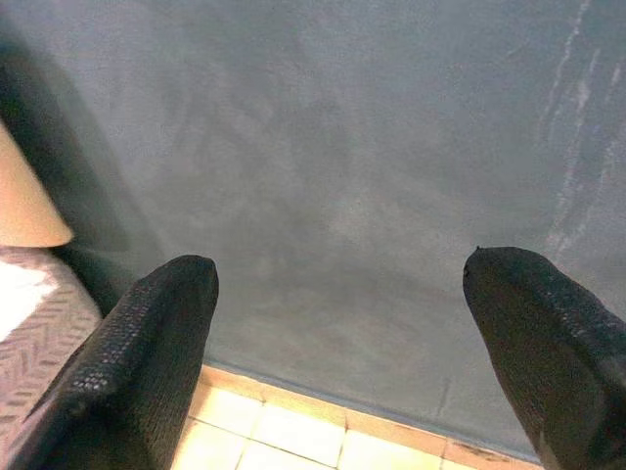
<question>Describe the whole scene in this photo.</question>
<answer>A dark blue-grey surface with pale smudges and streaks fills most of the view, with light tiles along the bottom. Two black, textured gripper fingers reach in from the lower left and lower right. At the left edge there is a tan object above something with a grey patterned surface.</answer>
<question>Of the two, pixel (53, 329) and pixel (179, 387), which one is farther back?</question>
<answer>Pixel (53, 329)</answer>
<question>distance camera the blue wall at (372, 147)
Measure in inches.</question>
<answer>15.6 inches</answer>
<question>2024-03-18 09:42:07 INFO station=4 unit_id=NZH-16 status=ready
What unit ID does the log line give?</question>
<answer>The unit ID in the log line is NZH-16.</answer>
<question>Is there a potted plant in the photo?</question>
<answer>No, there is no potted plant in the photo.</answer>
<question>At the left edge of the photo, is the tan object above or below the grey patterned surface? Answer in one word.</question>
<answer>Above</answer>
